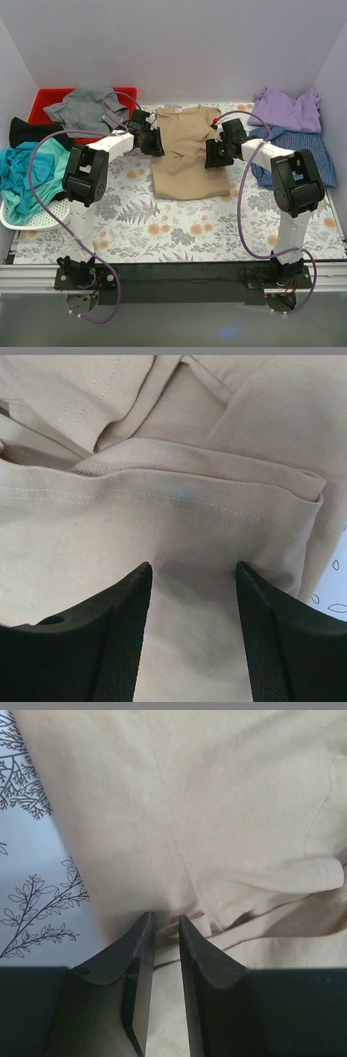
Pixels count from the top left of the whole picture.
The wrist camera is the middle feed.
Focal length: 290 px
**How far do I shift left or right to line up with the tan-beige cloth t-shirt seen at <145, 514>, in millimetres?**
Left 24mm.

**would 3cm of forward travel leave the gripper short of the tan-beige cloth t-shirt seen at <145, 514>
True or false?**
False.

